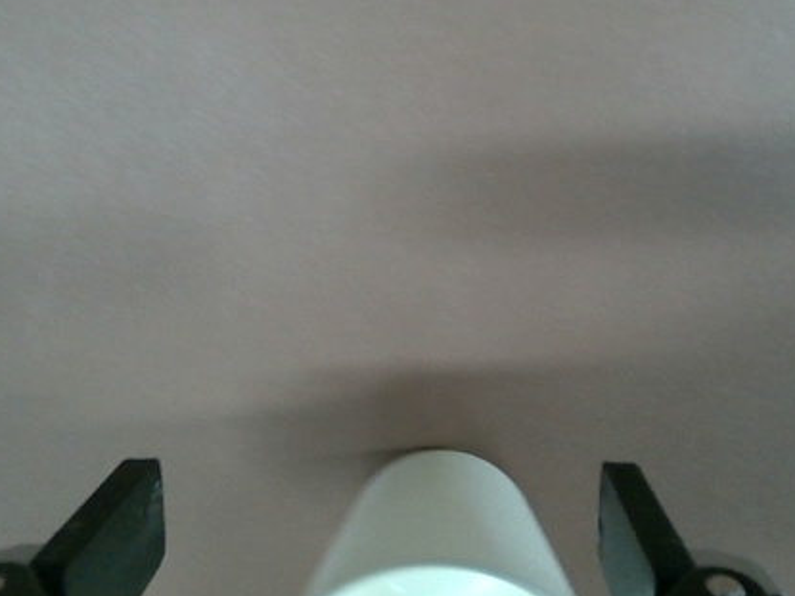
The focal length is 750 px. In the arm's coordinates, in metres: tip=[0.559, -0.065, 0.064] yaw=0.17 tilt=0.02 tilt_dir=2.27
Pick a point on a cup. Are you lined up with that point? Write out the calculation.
Cup: pixel (431, 570)
Where the gripper would land: (397, 403)
Gap right in the picture ≈ 0.012 m
Gap up in the picture ≈ -0.009 m
Picture right, in the arm's axes = (cos(yaw), sin(yaw)) = (cos(0.17), sin(0.17)) = (0.986, 0.169)
Picture up, in the arm's axes = (-sin(yaw), cos(yaw)) = (-0.169, 0.986)
Move = gap right · picture right + gap up · picture up = 0.012 · (0.986, 0.169) + (-0.009) · (-0.169, 0.986) = (0.013, -0.007) m
New position = tip + move = (0.559, -0.065) + (0.013, -0.007) = (0.572, -0.072) m
Length of the move = √(0.013² + (-0.007)²) = 0.015 m
Lined up (within 0.02 m)? 0.015 < 0.02, so yes
